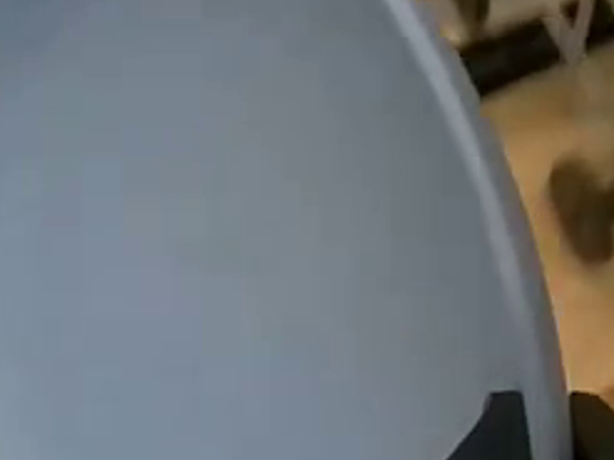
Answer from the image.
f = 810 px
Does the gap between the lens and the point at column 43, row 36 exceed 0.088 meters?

Yes

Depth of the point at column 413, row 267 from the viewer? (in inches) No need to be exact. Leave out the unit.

5

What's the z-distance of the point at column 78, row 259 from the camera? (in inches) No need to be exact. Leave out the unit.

7

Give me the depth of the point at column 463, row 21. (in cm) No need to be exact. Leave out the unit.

37

